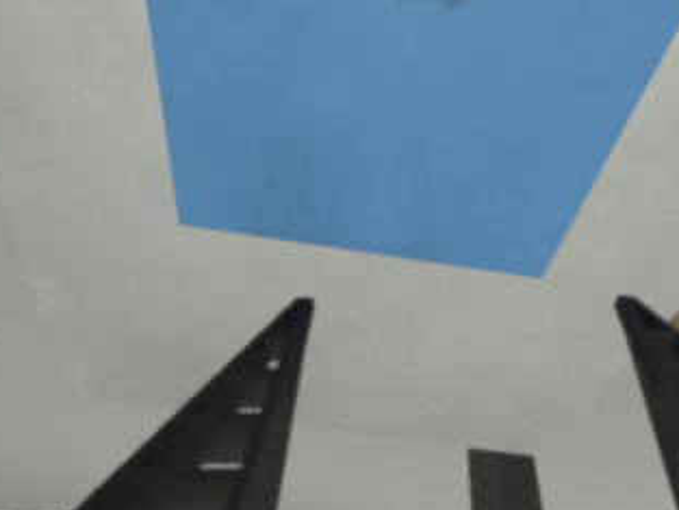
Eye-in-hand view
Question: how far away is pixel (152, 265) from the camera in this shot
Answer: I'd say 524 mm.

Question: So how far is pixel (152, 265) from pixel (11, 51)?
Answer: Straight line: 220 mm.

Question: Camera distance of pixel (11, 51)?
Answer: It's 373 mm away.

Question: Roughly how far is pixel (302, 194) from pixel (257, 291) in the actual scene?
Answer: Approximately 146 mm.

Question: If I'm looking through this camera, how far away is pixel (302, 194)?
Answer: It's about 430 mm away.

